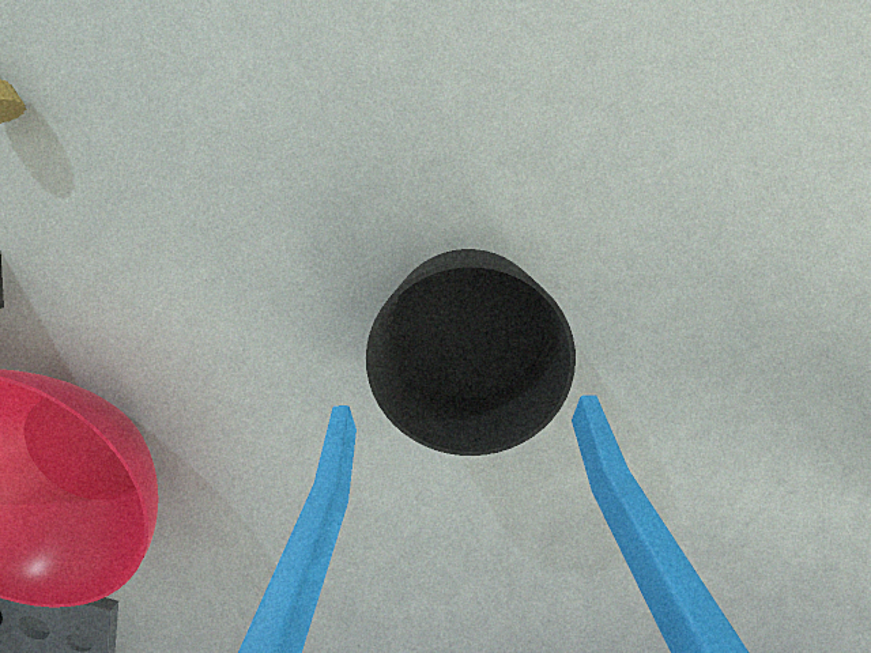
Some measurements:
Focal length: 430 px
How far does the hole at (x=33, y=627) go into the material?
5 mm
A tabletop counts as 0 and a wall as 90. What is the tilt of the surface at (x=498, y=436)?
88°
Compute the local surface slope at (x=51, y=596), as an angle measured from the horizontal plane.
76°
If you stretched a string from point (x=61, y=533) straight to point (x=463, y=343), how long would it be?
282 mm
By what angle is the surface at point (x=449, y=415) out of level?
88°
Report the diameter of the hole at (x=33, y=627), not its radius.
23 mm
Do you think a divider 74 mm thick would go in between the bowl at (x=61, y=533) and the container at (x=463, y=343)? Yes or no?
yes
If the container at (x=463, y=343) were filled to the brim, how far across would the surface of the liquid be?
86 mm
